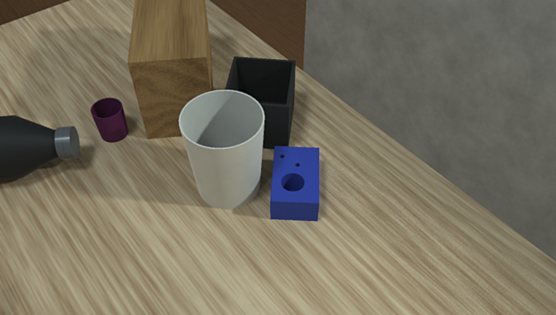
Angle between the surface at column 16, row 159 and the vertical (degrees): 18
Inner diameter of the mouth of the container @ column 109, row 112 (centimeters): 2.8
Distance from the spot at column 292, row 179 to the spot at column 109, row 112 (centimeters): 20.5
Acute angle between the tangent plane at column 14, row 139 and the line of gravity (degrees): 51
